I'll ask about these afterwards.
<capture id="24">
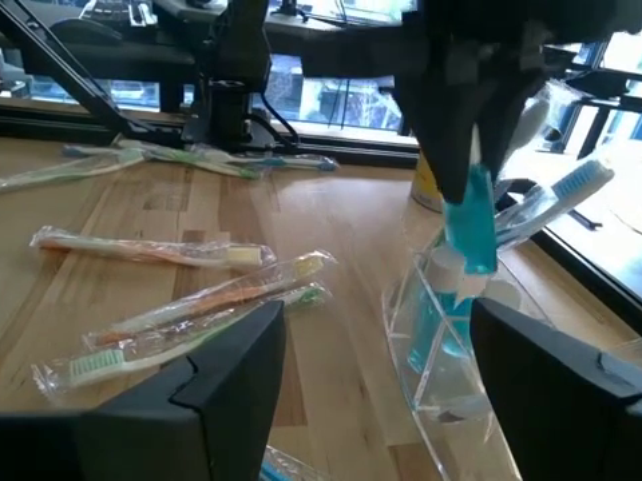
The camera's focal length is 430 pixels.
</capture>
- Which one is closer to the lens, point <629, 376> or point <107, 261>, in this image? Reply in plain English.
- The nearer one is point <629, 376>.
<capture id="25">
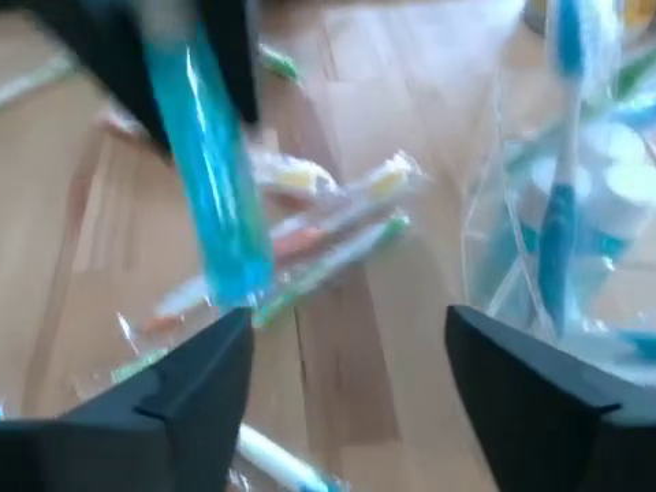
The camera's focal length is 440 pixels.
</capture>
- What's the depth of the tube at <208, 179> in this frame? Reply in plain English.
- Looks like 11.7 cm.
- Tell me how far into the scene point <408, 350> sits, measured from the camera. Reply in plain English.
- 23.4 cm from the camera.
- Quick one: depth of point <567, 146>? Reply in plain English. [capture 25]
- I'd estimate 15.4 cm.
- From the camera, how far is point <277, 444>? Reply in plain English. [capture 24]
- It's roughly 24.3 cm from the lens.
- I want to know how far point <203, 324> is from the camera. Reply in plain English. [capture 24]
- It's 31.4 cm away.
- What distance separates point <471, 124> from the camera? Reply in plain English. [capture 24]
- 22.4 cm or so.
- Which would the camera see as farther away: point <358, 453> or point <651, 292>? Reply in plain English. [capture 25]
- That's point <651, 292>.
